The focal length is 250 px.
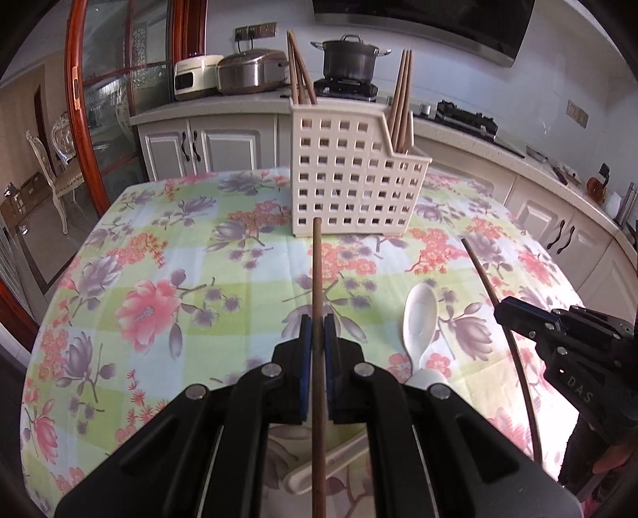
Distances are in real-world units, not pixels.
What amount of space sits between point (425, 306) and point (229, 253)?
20.4 cm

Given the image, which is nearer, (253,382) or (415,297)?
(253,382)

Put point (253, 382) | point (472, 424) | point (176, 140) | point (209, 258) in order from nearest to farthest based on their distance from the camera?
point (472, 424), point (253, 382), point (209, 258), point (176, 140)

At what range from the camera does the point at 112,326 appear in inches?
6.78

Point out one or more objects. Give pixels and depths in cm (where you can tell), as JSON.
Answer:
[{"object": "kitchen counter", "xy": [239, 99], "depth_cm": 66.7}, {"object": "chair", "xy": [66, 180]}, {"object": "wood-framed glass door", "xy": [99, 99]}, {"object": "brown chopstick", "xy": [316, 271], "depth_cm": 15.1}, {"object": "cream perforated utensil holder", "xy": [351, 179], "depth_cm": 23.8}, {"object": "gas stove", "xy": [345, 89], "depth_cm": 69.8}]

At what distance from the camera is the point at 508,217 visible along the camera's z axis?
392 millimetres

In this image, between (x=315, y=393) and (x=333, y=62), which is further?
(x=333, y=62)

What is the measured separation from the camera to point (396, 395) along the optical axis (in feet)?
0.199

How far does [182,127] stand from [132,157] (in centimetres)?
56.1

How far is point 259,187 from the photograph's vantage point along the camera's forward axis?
36.8cm

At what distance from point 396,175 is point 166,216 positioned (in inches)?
12.19

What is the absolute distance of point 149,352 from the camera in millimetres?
163

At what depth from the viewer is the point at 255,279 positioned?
23.3cm

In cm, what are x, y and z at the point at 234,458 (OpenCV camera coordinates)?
(-1.8, 4.3, 3.9)

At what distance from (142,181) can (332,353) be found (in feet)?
5.112

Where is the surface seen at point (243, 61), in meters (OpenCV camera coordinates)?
(-0.287, -0.779, 0.684)

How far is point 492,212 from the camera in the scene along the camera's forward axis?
1.288 ft

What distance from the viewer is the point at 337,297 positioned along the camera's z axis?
223mm
